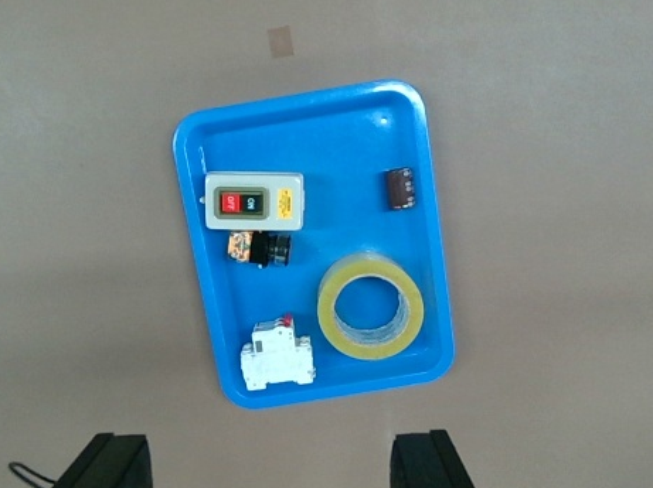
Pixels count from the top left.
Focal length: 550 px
Estimate how far the blue tray @ <316, 108> lies from the yellow tape @ <373, 310> in the physical scene. (in cm) Digits only.
Answer:
23.5
What's the depth to the surface at <625, 195>? (in cm) Digits only.
Answer:
62.3
Along the viewing direction, how far away is the surface at <38, 330>? (in cm) Digits only.
Answer:
62.4
How far does the camera sit from the yellow tape @ <373, 310>? (in cm) Digits only.
Answer:
63.5
